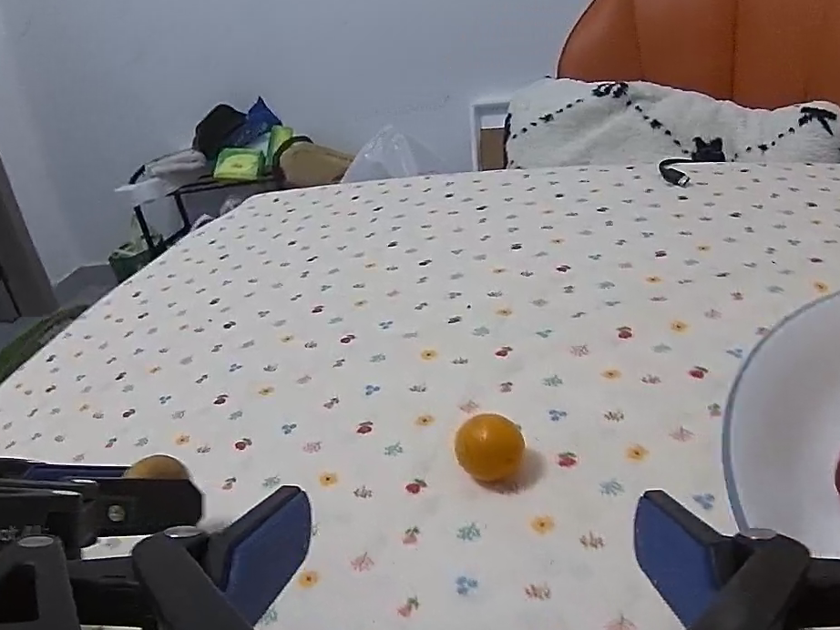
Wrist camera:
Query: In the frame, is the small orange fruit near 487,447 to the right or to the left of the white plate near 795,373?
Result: Left.
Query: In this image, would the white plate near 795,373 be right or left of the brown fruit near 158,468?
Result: Right.
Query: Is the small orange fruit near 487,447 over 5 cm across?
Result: No.
